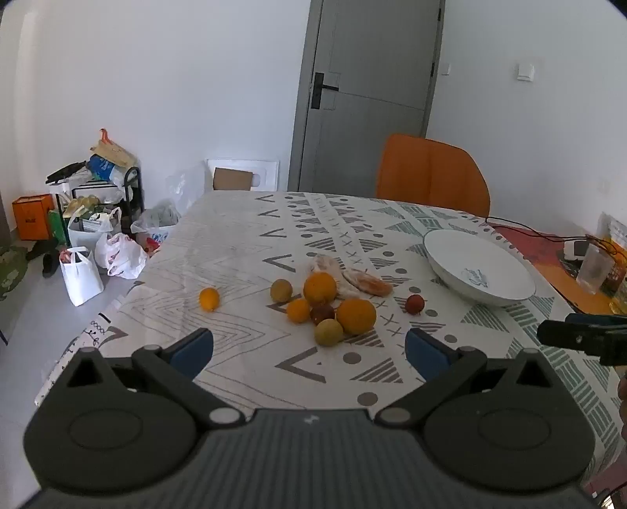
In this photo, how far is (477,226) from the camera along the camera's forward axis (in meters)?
0.633

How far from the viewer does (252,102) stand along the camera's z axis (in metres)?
1.542

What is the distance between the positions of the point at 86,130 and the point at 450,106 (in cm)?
237.8

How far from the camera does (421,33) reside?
1379 millimetres

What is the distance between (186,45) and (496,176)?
186.7 cm

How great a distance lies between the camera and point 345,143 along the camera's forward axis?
69.17 inches

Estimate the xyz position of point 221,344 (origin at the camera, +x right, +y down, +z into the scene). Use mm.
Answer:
(-86, 78, 261)

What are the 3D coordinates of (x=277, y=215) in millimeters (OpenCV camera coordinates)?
(-63, -86, 531)

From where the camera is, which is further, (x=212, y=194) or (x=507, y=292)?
(x=212, y=194)

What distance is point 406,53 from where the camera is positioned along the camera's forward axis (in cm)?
145.5

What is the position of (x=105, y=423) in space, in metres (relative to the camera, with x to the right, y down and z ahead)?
(-0.047, 0.036, 0.046)

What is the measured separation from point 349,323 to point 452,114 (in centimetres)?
171.0

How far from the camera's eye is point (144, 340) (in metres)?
0.247

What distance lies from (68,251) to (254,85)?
4.557ft

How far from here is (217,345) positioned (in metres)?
0.259

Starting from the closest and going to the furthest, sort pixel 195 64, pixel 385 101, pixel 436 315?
pixel 436 315, pixel 195 64, pixel 385 101

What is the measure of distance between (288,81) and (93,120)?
1.329 meters

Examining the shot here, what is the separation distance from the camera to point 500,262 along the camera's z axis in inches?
17.61

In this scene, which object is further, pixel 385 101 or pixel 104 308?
pixel 385 101

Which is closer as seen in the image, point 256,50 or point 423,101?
point 256,50

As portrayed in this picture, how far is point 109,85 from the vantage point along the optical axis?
1.270 metres

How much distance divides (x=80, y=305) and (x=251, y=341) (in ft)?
4.878

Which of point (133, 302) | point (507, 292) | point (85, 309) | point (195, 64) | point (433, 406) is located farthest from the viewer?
point (195, 64)
